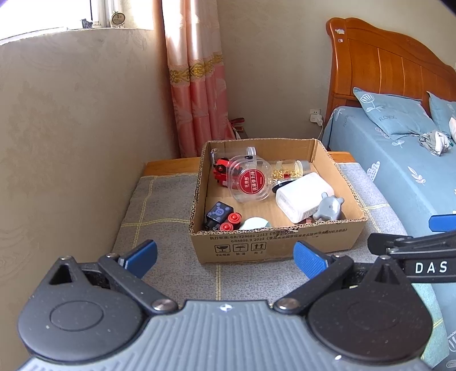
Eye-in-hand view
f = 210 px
is the red label too wide for a gripper opening of 0.94 inches? -> Yes.
Moving the cardboard box seen at (x=266, y=244) toward the red label: up or down, as seen in the picture? -> Up.
Considering the location of the cardboard box seen at (x=266, y=244), what displacement along the camera's left/right, up/down and forward/back would the wooden headboard seen at (x=374, y=59) need to reach it? -> Left: 37.1 inches / down: 37.7 inches / back: 26.6 inches.
If the wooden headboard seen at (x=374, y=59) stays put, which way does the red label go to reach it, right or left? -> Right.
